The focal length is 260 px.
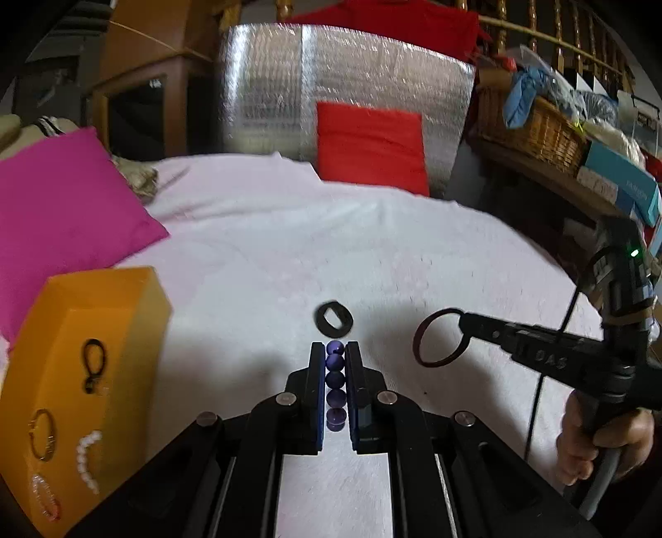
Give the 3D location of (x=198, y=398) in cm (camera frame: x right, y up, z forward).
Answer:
(-11.4, -9.9, 18.3)

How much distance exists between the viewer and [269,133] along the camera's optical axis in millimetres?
840

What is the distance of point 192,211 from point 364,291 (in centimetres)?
40.2

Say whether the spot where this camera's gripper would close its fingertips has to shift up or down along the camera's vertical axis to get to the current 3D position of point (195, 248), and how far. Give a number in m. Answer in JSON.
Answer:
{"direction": "up", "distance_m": 0.093}

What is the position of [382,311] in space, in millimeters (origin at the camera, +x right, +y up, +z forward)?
(62, -33, 296)

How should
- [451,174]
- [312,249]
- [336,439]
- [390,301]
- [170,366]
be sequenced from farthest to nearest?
[451,174]
[312,249]
[390,301]
[170,366]
[336,439]

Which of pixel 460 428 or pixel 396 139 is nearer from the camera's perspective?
pixel 460 428

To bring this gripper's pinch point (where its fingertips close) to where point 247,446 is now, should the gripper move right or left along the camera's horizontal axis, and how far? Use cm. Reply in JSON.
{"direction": "left", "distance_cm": 2.2}

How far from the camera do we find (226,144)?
2.779 feet

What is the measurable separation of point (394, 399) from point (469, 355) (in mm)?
225

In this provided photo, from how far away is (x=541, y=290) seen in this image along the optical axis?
0.384m

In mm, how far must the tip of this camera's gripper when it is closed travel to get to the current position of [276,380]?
108

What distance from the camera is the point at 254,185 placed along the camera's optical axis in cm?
51.4

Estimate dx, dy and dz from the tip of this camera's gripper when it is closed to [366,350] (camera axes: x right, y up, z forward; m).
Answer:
(0.037, -0.033, 0.120)

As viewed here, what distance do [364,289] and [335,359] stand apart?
0.218 meters

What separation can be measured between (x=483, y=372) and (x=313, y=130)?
94.8 cm

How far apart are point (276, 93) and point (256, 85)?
8.4cm

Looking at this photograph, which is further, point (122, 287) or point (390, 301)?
point (390, 301)

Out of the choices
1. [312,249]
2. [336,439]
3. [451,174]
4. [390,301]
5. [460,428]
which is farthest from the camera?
[451,174]

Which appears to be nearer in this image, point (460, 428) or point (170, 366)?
point (460, 428)

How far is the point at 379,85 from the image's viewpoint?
0.729 metres

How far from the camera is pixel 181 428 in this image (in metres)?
0.158

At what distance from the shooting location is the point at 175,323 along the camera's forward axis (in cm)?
24.0

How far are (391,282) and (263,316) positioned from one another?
0.573ft

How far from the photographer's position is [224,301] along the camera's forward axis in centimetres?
27.9

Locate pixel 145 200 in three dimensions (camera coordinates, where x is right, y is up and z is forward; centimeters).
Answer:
(-39.9, 18.0, 42.1)

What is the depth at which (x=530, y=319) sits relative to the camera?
0.307 meters
